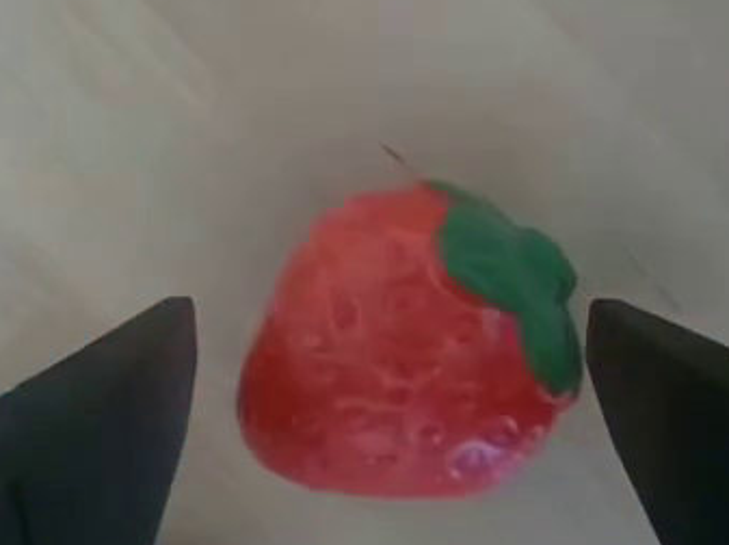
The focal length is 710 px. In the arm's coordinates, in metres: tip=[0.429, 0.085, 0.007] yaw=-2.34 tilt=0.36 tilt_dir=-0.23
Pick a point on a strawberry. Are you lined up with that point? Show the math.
Strawberry: pixel (409, 370)
Going straight down, the gripper lands at: (418, 336)
Error right in the picture ≈ 0.001 m
Error up in the picture ≈ 0.001 m
Picture right, in the arm's axes = (cos(yaw), sin(yaw)) = (cos(-2.34), sin(-2.34)) = (-0.696, -0.718)
Picture up, in the arm's axes = (-sin(yaw), cos(yaw)) = (0.718, -0.696)
Move = error right × picture right + error up × picture up = 0.001 × (-0.696, -0.718) + 0.001 × (0.718, -0.696) = (0.000, -0.001) m
Target = tip + move = (0.429, 0.085) + (0.000, -0.001) = (0.429, 0.084) m
Length of the move = √(0.000² + (-0.001)²) = 0.001 m
Lined up (within 0.02 m)? 0.001 < 0.02, so yes
